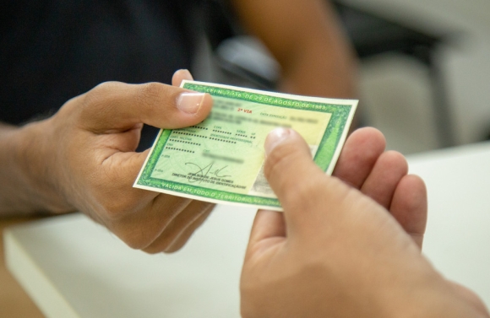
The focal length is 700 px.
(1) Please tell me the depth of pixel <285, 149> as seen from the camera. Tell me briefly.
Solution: Pixel <285, 149> is at a depth of 11.0 inches.
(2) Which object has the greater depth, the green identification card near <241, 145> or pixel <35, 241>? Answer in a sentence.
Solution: Of the green identification card near <241, 145> and pixel <35, 241>, the one sitting further away is pixel <35, 241>.
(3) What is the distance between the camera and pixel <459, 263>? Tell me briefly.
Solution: From the lens, pixel <459, 263> is about 14.7 inches away.
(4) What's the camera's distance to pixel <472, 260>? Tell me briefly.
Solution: Pixel <472, 260> appears at a camera distance of 14.8 inches.
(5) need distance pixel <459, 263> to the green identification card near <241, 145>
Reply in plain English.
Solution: Straight-line distance, pixel <459, 263> to the green identification card near <241, 145>: 5.7 inches.
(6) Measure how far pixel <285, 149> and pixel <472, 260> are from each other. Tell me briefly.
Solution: The straight-line distance between pixel <285, 149> and pixel <472, 260> is 6.1 inches.
